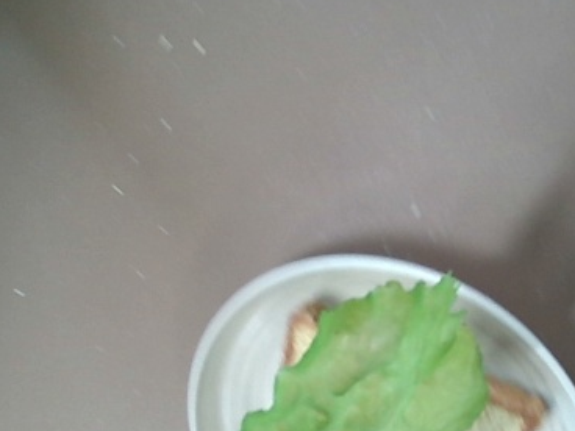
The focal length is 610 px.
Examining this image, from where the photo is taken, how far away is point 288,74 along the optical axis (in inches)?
10.87

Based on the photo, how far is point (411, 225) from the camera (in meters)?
0.264

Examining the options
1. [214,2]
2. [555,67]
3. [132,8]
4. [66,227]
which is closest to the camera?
[555,67]

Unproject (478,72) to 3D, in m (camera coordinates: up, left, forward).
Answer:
(0.056, -0.076, 0.238)

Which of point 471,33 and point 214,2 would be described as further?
point 214,2

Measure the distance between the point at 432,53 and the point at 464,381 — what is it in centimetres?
13.6

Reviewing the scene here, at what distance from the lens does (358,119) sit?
265 millimetres

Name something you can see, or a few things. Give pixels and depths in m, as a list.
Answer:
- lettuce leaf (380,386): 0.165 m

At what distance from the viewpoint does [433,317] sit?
0.174 m

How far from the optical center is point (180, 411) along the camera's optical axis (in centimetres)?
35.3

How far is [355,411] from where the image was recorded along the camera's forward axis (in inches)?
6.30

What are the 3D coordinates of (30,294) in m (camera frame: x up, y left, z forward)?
(-0.050, 0.160, 0.389)

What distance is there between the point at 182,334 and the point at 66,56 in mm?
160

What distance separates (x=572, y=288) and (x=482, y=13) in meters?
0.115

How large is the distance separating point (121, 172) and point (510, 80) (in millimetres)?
204

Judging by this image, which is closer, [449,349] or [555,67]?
[449,349]

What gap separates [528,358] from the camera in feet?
0.770

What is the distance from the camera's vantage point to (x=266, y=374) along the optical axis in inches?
11.92
